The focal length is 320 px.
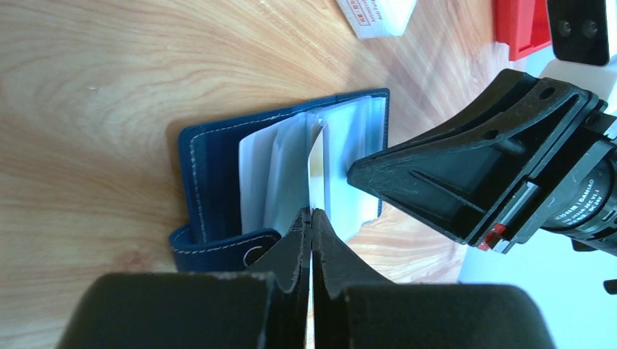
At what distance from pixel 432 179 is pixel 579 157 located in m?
0.070

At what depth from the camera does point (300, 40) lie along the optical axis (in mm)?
155

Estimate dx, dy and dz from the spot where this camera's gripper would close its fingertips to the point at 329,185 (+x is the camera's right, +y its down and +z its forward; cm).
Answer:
(1.0, -1.3, 3.8)

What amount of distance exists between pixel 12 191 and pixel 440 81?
331 millimetres

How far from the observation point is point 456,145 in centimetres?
16.5

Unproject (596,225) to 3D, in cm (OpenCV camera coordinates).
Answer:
(16.9, 2.8, 18.6)

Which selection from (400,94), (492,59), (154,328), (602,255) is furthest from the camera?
(602,255)

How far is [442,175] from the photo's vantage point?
7.12 inches

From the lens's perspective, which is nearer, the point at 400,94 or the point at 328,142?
the point at 328,142

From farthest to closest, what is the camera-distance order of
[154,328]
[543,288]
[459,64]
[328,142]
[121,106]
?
[543,288] > [459,64] > [328,142] > [121,106] > [154,328]

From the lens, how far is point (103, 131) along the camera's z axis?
0.099 m

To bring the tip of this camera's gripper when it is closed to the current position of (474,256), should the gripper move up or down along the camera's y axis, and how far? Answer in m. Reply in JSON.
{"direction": "down", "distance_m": 0.173}

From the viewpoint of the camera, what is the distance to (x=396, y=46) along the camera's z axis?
232 millimetres

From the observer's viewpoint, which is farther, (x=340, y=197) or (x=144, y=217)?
(x=340, y=197)

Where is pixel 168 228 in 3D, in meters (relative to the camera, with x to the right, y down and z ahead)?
(-0.058, 0.020, 0.125)

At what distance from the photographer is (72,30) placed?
0.285ft

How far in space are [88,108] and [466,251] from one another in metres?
0.828

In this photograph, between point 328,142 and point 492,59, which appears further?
point 492,59

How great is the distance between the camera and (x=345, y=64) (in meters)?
0.188

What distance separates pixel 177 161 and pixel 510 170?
16.3 centimetres

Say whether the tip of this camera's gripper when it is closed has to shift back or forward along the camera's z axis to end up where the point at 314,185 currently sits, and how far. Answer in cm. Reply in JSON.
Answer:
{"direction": "forward", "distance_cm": 2.7}

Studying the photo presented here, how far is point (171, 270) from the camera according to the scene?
0.131 m

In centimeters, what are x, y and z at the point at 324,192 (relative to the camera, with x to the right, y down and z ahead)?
(0.6, 0.9, 18.5)

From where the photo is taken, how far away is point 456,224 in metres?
0.189

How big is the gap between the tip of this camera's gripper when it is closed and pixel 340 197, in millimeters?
52

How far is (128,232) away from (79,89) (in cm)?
5.1

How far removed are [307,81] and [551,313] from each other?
0.774 metres
